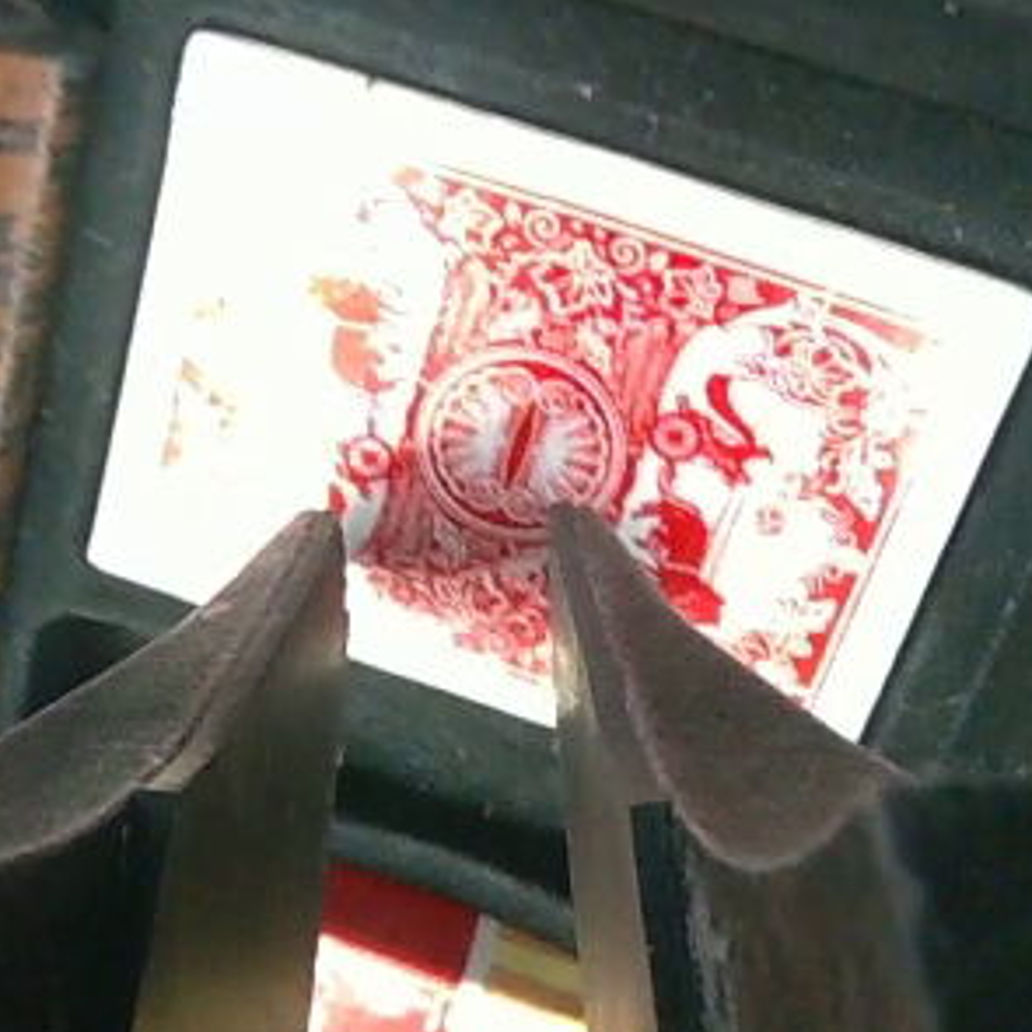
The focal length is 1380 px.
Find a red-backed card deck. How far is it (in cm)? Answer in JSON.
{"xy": [439, 320], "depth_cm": 14.5}
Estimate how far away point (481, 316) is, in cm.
14.4
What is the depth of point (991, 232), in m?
0.12
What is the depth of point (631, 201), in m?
0.14
